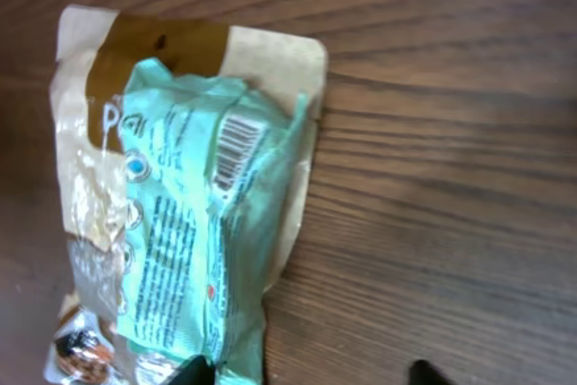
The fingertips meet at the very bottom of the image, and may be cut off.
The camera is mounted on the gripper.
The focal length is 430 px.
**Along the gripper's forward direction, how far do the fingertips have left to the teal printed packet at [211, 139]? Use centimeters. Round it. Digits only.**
8

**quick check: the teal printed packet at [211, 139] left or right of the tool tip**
left

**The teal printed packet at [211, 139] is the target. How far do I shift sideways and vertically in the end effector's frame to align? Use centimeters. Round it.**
4 to the left and 3 up

